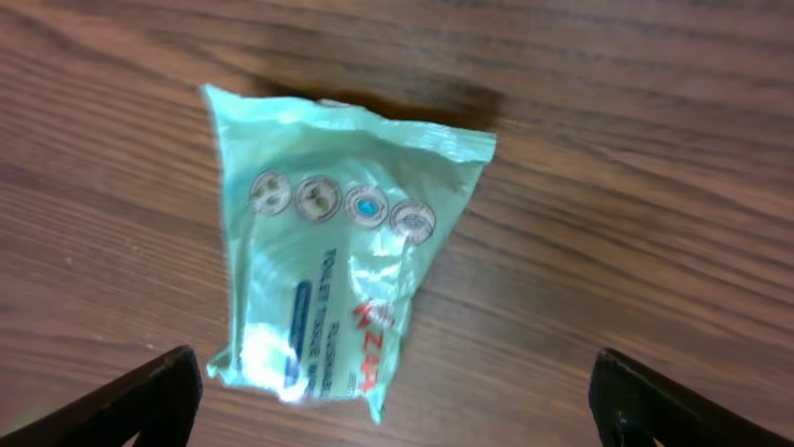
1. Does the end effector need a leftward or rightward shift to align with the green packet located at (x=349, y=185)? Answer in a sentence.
I'm going with left.
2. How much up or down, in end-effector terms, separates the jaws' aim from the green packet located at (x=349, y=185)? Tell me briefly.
0.032 m up in the wrist view.
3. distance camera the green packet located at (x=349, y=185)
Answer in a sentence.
It's roughly 0.117 m from the lens.
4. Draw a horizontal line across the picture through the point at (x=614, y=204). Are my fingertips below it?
Yes.
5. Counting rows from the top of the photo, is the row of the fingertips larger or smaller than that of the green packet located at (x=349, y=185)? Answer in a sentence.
The row number is larger for the fingertips.
